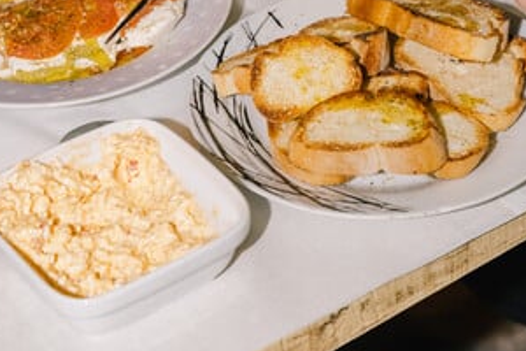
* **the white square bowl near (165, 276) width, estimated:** 0.14 m
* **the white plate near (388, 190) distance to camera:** 1.35 m
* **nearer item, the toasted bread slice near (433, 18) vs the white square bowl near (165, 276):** the white square bowl
